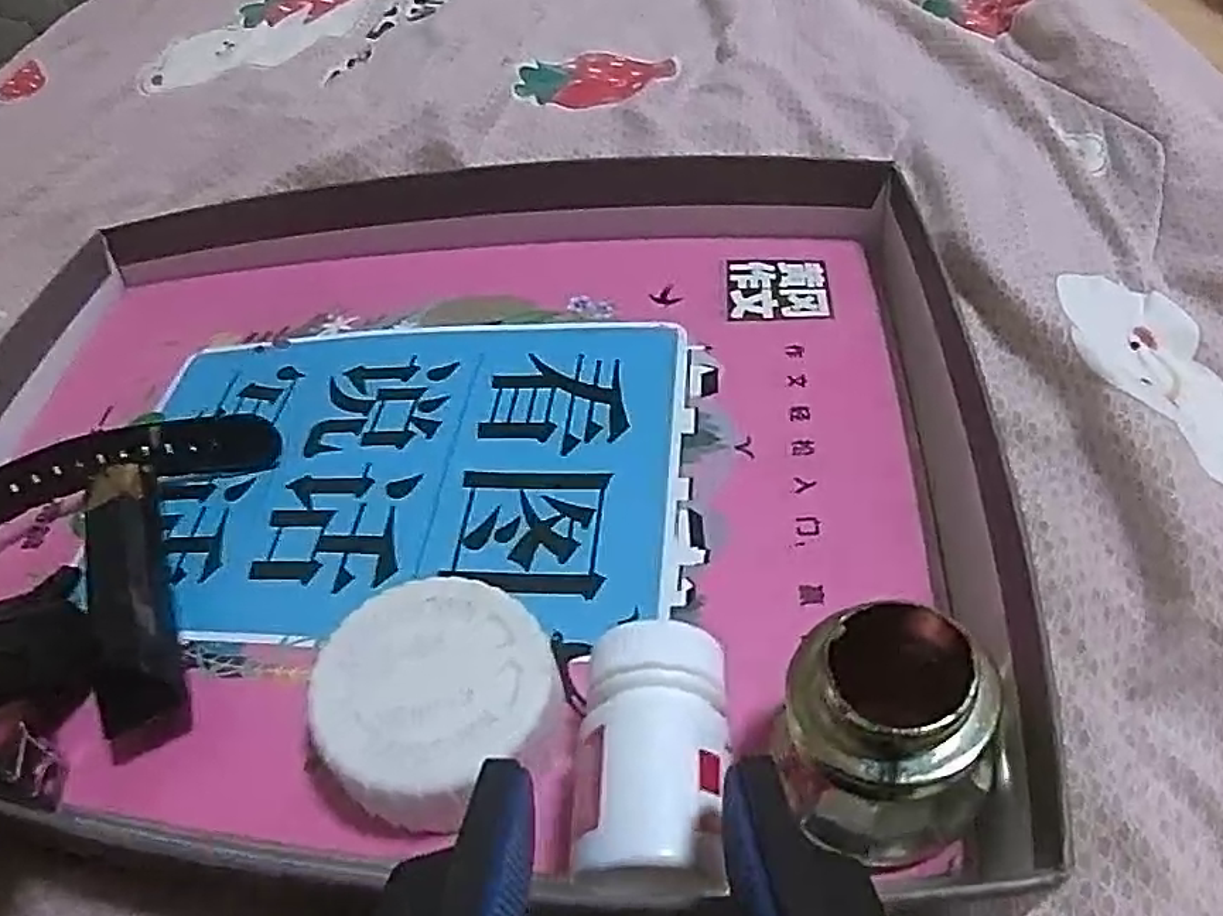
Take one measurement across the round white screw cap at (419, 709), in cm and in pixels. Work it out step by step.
Real size ≈ 4.9 cm
Opposite edges: (320, 765), (549, 638)
Size in pixels = √((549 - 320)² + (765 - 638)²) = 262 px
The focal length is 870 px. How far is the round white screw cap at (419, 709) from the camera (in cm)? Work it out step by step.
Distance from the camera = focal length × real size / size in pixels = 870 × 4.9 / 262 = 16.3 cm
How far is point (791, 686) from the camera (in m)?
0.142
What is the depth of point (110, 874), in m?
0.156
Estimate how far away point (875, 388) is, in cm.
22.3
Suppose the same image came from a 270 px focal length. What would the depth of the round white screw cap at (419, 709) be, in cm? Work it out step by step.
Distance from the camera = focal length × real size / size in pixels = 270 × 4.9 / 262 = 5.0 cm
